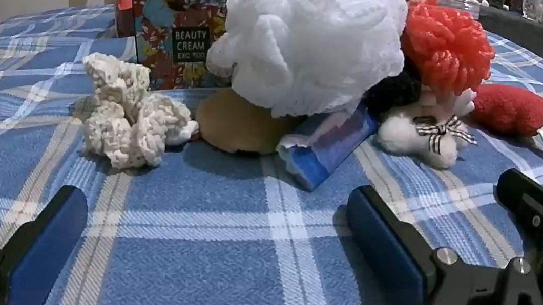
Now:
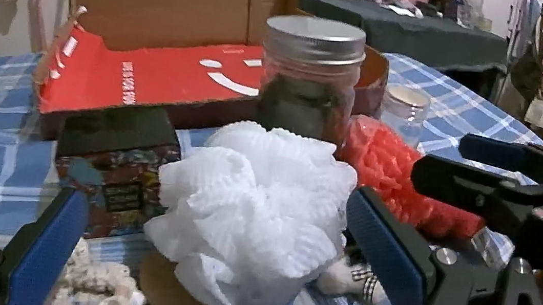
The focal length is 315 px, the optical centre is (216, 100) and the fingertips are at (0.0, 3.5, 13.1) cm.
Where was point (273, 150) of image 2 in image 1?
out of view
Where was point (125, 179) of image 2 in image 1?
[194, 23]
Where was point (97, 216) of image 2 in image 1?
[163, 67]
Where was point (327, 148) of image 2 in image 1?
out of view
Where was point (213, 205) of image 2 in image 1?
out of view
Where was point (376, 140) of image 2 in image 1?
[425, 5]
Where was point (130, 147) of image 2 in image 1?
out of view
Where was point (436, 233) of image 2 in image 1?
[497, 124]
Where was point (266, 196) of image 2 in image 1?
out of view
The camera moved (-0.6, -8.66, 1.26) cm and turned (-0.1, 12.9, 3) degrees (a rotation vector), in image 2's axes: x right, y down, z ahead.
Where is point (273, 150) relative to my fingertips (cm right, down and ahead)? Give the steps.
Match in image 1: out of view, so can't triangulate
Depth ~ 12.7 cm
Right of the camera = (x - centre x) * depth / focal length = (273 - 216) * 12.7 / 315 = 2.3 cm
Down from the camera = (y - centre y) * depth / focal length = (150 - 100) * 12.7 / 315 = 2.0 cm
From the fingertips = (right, down, depth) - fingertips = (2.3, 2.0, 12.7) - (0.0, 3.5, 13.1) = (2.3, -1.5, -0.4) cm
Would the fingertips close on that exact spot? maybe
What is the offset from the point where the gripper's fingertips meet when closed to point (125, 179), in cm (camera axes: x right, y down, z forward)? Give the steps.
Match in image 1: (194, 23)
Lens distortion: small
Corrected for the turn = (194, 23) rotated by (0.1, -12.9, -3) degrees = (116, 22)
Disparity in y = 22 - 179 = -157 px
Pixels from centre = 22 - 100 = -78 px
Depth = (focal length * move down - pixels from centre * move ahead) / disparity = (315 * (-8.66) - (-78) * 1.26) / (-157) = (-2727.9 - (-98.28)) / (-157) = -2629.62 / (-157) = 16.7 cm
Right of the camera ~ -5.1 cm
Down from the camera ~ 4.5 cm
From the fingertips = (right, down, depth) - fingertips = (-5.1, 4.5, 16.7) - (0.0, 3.5, 13.1) = (-5.1, 1.0, 3.6) cm
Would the fingertips close on that exact spot? no
